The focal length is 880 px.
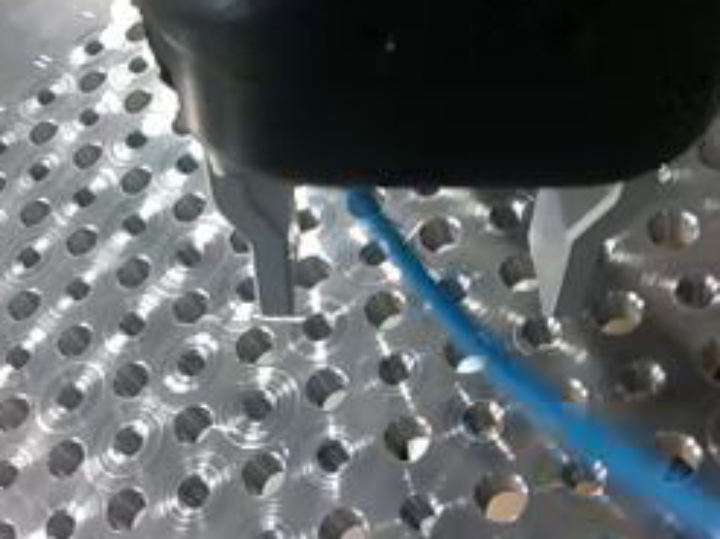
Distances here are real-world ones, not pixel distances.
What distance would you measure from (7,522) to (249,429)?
5.4 cm

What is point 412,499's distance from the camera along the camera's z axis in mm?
156

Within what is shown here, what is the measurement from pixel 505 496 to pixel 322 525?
0.033 metres

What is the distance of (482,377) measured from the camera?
164mm

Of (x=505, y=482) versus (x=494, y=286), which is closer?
(x=505, y=482)

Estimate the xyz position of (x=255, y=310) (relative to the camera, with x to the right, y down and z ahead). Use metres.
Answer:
(-0.022, 0.009, 0.188)

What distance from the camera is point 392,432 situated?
0.538 ft

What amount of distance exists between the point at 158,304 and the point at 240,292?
20 mm

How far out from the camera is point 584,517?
14.5 centimetres

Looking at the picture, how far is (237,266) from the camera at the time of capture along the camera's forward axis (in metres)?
0.196

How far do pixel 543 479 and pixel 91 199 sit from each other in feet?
0.434

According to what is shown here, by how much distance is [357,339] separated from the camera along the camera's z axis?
0.177 m

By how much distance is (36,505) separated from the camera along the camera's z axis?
0.179 m

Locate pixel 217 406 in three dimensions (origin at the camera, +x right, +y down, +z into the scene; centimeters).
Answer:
(-2.9, 2.8, 17.8)

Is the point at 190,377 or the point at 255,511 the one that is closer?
the point at 255,511

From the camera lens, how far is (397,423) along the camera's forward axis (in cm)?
16.4

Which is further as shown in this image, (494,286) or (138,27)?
(138,27)
